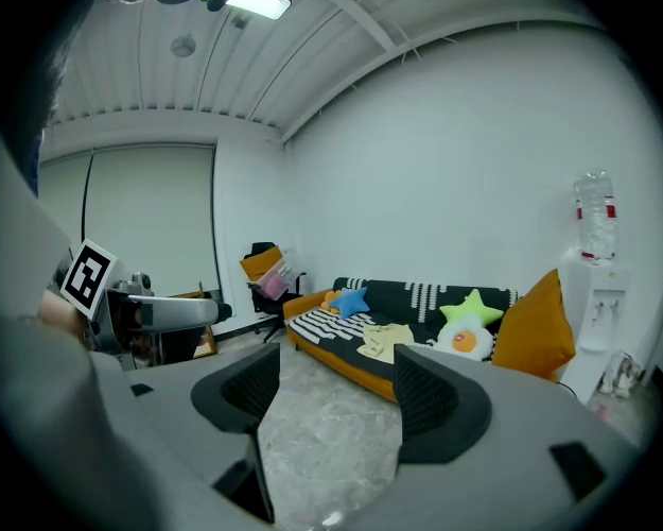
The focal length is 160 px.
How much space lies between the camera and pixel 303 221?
210.1 cm

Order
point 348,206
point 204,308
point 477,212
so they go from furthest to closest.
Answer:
1. point 348,206
2. point 477,212
3. point 204,308

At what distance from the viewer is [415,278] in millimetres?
1164

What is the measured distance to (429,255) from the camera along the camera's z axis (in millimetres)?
1067

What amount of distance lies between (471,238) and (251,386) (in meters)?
1.243

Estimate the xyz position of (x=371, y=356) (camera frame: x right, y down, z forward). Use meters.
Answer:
(0.216, 0.487, 0.782)

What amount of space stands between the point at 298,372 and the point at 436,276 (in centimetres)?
130.2

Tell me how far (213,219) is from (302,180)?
1.255m

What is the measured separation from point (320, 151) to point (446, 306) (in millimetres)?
2028

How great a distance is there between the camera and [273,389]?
7.5 centimetres

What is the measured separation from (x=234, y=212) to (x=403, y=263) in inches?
77.15

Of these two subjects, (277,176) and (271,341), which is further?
(277,176)

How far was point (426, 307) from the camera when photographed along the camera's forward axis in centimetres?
102.6

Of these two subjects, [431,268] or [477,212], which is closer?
[477,212]

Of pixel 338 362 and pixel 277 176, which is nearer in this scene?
pixel 338 362

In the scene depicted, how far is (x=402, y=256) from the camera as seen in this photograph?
1.220 m

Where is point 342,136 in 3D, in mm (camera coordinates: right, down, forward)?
(113, -1379, 1449)

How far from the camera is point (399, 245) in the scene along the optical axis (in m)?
1.227

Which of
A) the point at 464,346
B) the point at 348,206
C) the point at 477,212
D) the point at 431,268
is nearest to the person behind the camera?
the point at 464,346

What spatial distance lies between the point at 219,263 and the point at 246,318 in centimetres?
75.6

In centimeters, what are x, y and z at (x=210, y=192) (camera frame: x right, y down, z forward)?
(-153.2, -92.2, 165.5)

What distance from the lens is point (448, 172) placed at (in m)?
0.864

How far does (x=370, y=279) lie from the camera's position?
4.715 ft
